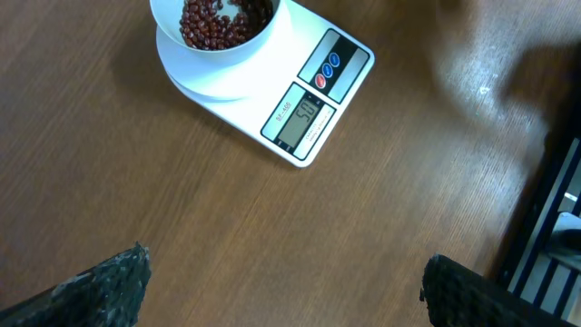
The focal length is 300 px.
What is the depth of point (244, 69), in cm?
29.7
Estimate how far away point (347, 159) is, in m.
0.325
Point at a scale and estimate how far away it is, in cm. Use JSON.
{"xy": [279, 94], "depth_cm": 31.2}
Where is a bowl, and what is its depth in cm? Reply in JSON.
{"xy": [168, 18], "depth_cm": 28.1}
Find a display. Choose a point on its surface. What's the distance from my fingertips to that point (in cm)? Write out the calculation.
Where the fingertips would meet: at (288, 268), depth ~ 9.5 cm
Display: at (300, 122), depth ~ 31.2 cm
Ahead = object depth - fingertip depth = 31.2 - 9.5 = 21.7 cm
Right of the fingertips ~ 1.0 cm
Down from the fingertips ~ -7.8 cm
Distance = sqrt(ahead**2 + right**2 + down**2) = sqrt(21.7**2 + 1.0**2 + (-7.8)**2) = 23.1 cm
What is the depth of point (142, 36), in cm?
35.1
